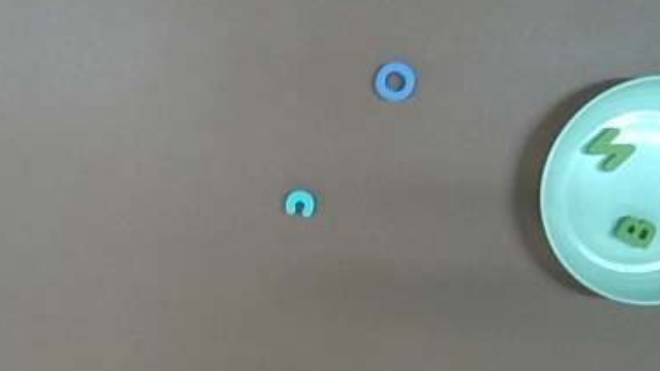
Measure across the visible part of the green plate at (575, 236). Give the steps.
True size: about 19.7 cm
Edge pixels: (657, 77), (657, 304)
Apparent size = 304 - 77 = 227 px
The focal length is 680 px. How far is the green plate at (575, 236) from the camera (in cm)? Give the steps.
Depth = focal length * true size / apparent size = 680 * 19.7 / 227 = 59.0 cm
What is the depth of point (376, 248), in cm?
60.8
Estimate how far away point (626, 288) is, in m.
0.587
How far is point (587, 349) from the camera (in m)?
0.614
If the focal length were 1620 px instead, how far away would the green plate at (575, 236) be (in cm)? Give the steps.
Depth = focal length * true size / apparent size = 1620 * 19.7 / 227 = 140.6 cm
